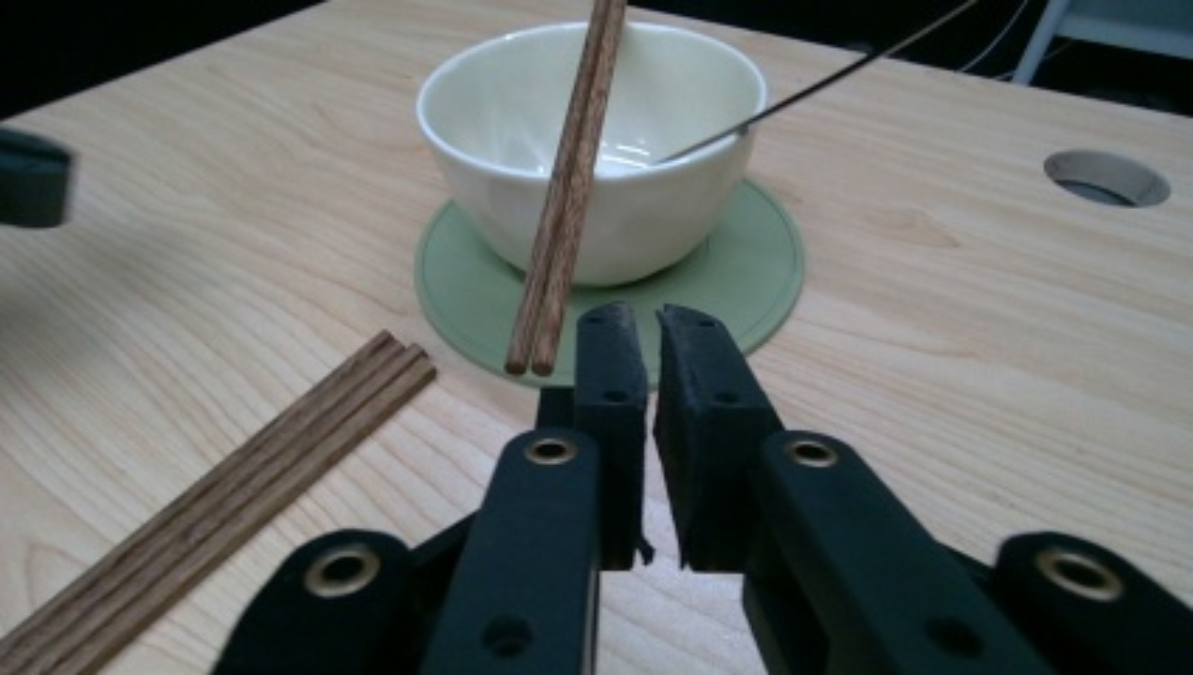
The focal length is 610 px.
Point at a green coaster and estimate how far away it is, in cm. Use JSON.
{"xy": [738, 277], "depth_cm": 23.9}
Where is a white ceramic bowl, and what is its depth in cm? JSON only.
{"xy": [690, 88], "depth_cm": 24.8}
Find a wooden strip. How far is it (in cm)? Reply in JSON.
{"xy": [80, 628], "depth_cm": 15.6}
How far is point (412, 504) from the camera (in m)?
0.182
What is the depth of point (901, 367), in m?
0.210
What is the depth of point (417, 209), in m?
0.289
